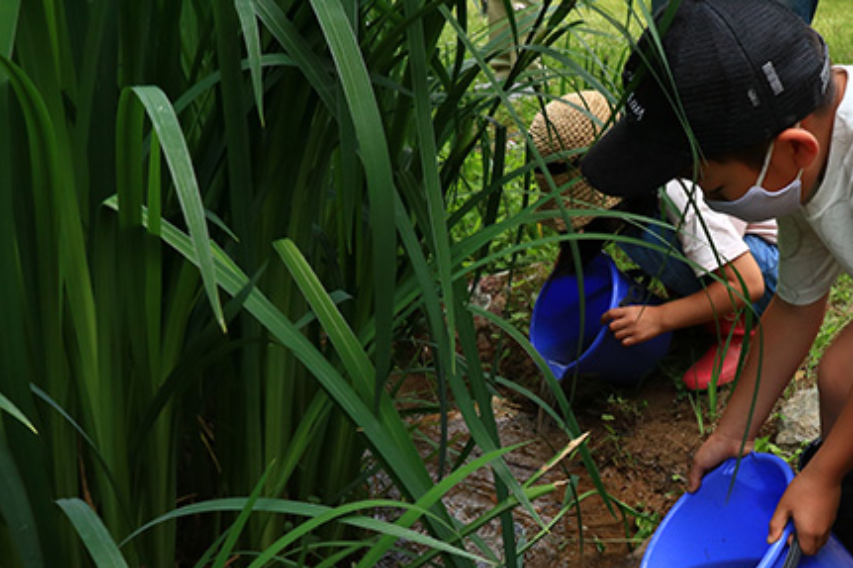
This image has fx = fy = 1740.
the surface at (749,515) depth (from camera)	2.17 metres
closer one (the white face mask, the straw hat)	The white face mask
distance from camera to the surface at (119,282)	1.62 metres
